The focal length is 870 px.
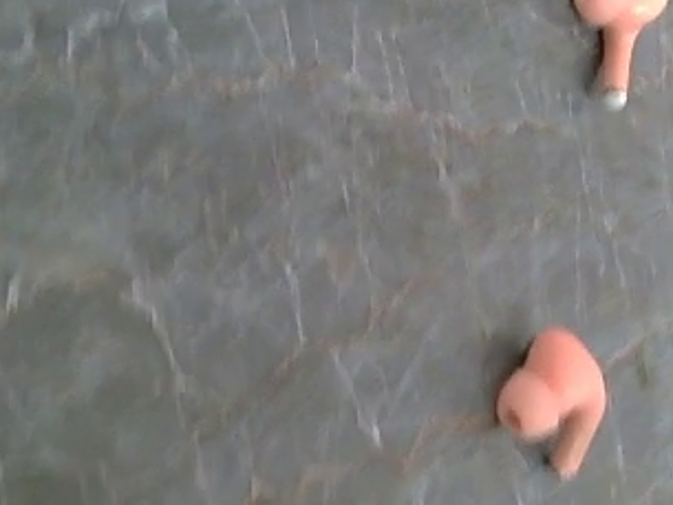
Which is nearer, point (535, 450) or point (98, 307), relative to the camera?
point (98, 307)

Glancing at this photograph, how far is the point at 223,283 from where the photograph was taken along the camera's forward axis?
0.119 metres

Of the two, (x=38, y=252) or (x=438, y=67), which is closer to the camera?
(x=38, y=252)

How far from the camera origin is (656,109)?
0.229m

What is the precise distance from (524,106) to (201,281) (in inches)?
3.63

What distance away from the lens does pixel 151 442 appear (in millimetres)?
108

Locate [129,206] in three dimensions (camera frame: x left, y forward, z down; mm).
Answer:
(26, 110, -6)

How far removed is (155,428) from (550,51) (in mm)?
126

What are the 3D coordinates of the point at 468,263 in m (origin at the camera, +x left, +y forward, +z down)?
(-0.025, 0.162, 0.002)

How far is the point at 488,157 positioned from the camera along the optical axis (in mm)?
170

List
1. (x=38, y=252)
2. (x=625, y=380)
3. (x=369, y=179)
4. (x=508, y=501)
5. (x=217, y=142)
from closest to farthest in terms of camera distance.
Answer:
(x=38, y=252)
(x=217, y=142)
(x=369, y=179)
(x=508, y=501)
(x=625, y=380)

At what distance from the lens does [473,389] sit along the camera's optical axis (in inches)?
6.29

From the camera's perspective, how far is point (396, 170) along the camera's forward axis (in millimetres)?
149

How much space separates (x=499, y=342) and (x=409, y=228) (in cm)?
3.4

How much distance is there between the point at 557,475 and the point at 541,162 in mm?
67

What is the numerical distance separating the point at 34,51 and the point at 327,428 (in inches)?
2.61

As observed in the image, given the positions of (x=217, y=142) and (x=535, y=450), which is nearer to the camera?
(x=217, y=142)

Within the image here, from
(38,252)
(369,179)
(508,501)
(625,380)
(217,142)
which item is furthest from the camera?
(625,380)

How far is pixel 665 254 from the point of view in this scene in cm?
22.7

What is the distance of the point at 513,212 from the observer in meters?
0.174

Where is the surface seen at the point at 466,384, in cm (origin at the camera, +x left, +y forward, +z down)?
(-2.4, 15.8, 2.5)

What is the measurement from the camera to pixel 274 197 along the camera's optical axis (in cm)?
12.8
